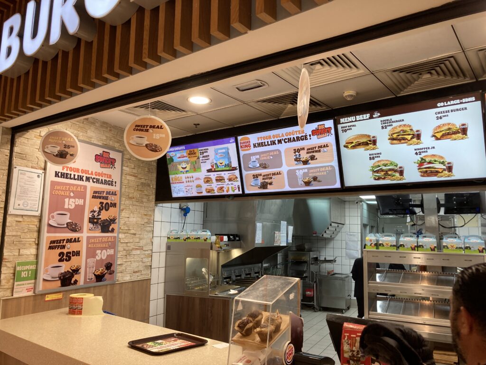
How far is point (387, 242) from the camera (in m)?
3.734
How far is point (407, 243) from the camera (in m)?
3.609
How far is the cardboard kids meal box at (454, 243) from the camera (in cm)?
341.2
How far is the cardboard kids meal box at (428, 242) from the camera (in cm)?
354.1
